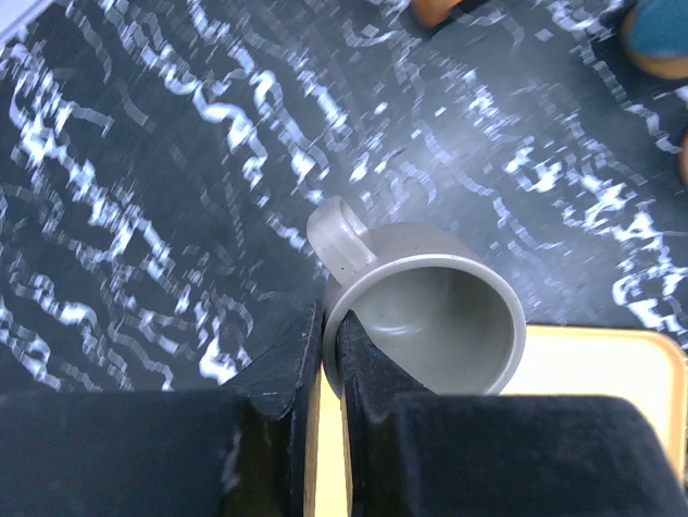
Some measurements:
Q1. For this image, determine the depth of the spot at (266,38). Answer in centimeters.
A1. 35.9 cm

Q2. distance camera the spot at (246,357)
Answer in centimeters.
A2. 36.6 cm

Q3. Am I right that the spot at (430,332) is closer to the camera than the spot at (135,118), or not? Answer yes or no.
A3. yes

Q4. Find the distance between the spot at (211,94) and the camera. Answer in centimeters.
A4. 36.3 cm

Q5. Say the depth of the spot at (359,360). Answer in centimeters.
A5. 9.3 cm

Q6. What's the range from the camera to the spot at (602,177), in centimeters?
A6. 34.5 cm

